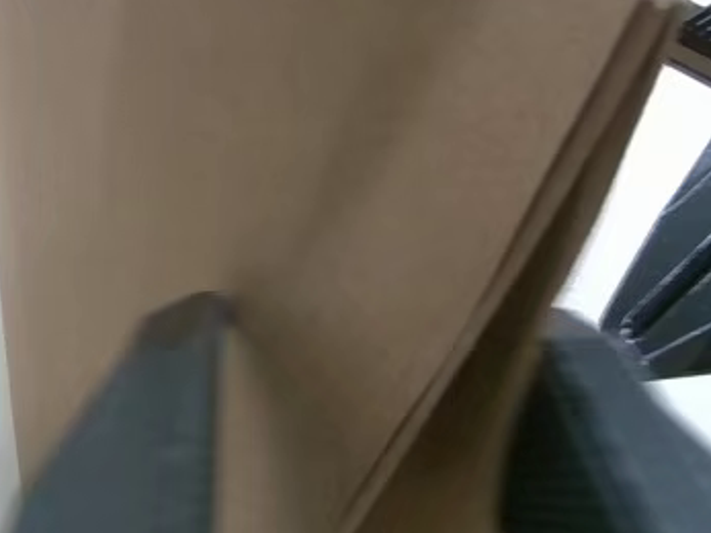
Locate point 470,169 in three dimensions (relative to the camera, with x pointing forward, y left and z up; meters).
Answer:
(0.068, -0.009, 0.008)

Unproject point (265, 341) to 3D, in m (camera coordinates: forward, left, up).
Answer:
(0.094, 0.011, -0.009)

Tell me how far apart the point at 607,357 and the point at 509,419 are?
1.1 cm

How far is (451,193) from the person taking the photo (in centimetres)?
7.0

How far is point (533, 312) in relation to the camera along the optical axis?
7.1 centimetres

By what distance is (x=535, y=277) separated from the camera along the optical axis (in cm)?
7.0

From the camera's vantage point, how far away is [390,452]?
7.9 cm

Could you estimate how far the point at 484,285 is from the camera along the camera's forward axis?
6.9 centimetres

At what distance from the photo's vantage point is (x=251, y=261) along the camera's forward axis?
9.5cm

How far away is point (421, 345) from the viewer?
7.4 cm

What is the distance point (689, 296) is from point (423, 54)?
0.063m

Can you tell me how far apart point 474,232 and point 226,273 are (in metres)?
0.040

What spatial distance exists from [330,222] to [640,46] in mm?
34

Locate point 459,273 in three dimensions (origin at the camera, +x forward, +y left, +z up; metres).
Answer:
(0.070, -0.009, -0.001)

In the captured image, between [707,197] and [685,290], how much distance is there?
0.046 ft

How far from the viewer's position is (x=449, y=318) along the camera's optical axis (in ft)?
0.235

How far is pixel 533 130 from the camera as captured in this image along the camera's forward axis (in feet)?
0.208
